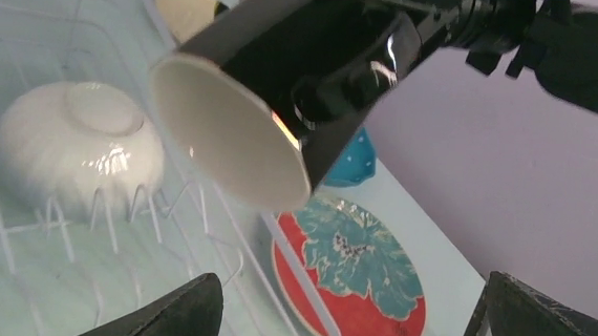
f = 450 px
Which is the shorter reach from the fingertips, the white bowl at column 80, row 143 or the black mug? black mug
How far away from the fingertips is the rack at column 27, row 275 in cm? 29.1
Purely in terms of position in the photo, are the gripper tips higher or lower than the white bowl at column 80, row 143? lower
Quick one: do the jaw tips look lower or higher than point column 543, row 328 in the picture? higher
